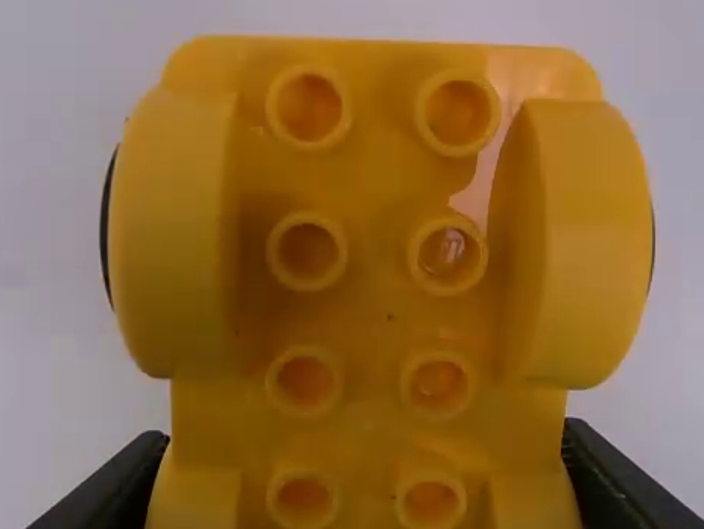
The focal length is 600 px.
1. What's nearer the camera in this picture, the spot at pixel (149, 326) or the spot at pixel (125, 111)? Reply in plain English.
For the spot at pixel (149, 326) versus the spot at pixel (125, 111), closer to the camera is the spot at pixel (149, 326).
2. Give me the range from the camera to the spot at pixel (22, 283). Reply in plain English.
In this image, the depth of the spot at pixel (22, 283) is roughly 17 centimeters.
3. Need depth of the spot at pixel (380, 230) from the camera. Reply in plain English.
From where the picture was taken, the spot at pixel (380, 230) is about 7 centimeters away.
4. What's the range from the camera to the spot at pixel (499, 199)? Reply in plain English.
From where the picture was taken, the spot at pixel (499, 199) is about 7 centimeters away.
